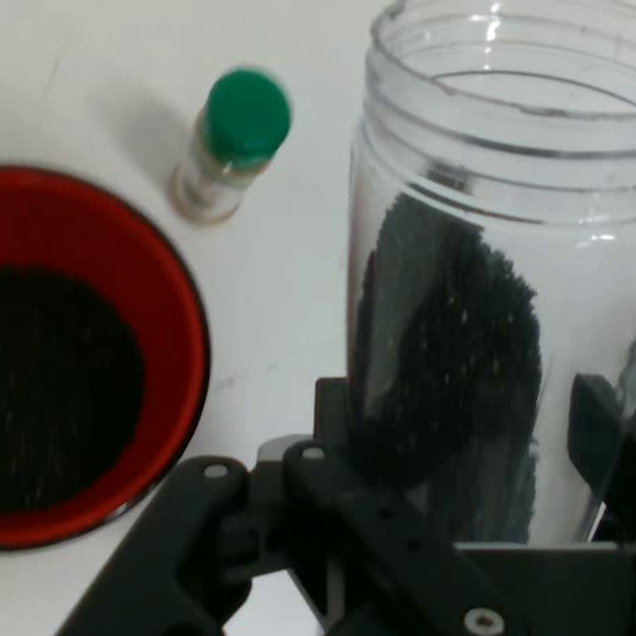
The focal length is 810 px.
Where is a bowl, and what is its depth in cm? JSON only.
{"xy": [169, 326], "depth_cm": 37.2}
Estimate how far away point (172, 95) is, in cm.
45.0
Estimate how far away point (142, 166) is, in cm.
43.6
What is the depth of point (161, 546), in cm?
11.6
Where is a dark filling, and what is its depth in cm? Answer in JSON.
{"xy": [14, 390], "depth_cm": 38.4}
